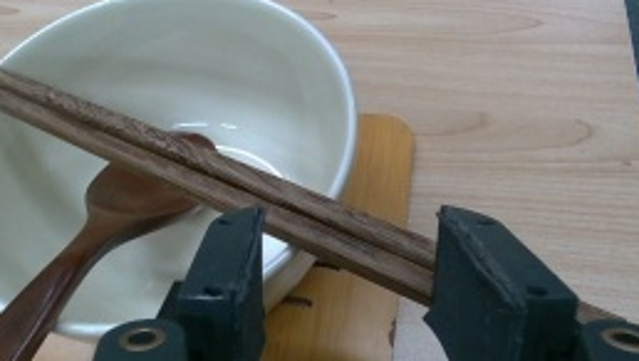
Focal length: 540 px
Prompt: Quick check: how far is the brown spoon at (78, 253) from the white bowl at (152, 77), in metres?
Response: ~0.087 meters

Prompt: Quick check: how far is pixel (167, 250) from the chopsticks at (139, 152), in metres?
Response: ~0.078 meters

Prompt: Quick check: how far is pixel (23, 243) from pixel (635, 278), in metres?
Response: ~0.204 meters

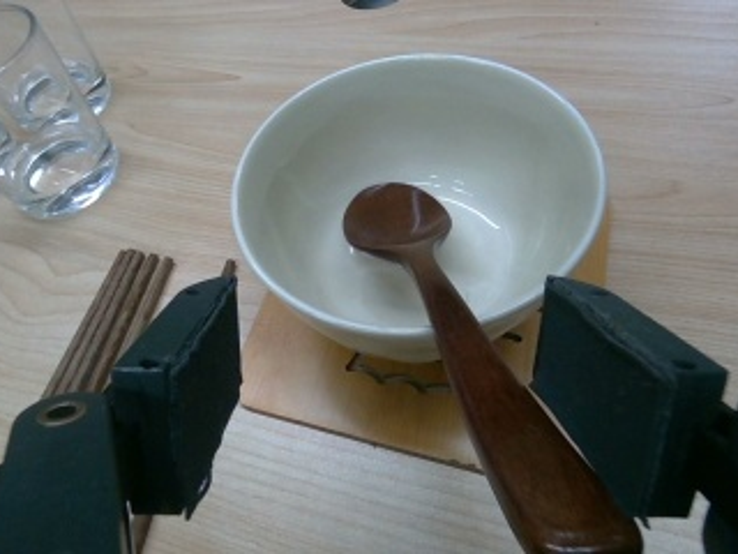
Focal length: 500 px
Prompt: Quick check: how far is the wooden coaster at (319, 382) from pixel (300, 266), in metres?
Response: ~0.047 meters

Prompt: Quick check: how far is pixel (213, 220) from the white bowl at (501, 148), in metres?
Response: ~0.147 meters

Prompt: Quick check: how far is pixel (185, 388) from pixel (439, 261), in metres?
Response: ~0.157 meters

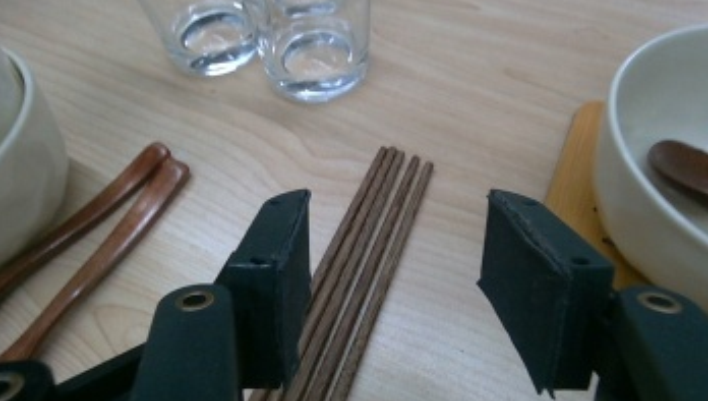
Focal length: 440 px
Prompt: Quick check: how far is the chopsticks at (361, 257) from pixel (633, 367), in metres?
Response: ~0.149 meters

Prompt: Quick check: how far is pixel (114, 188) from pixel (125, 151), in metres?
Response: ~0.030 meters

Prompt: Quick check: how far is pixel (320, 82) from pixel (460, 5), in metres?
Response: ~0.127 meters

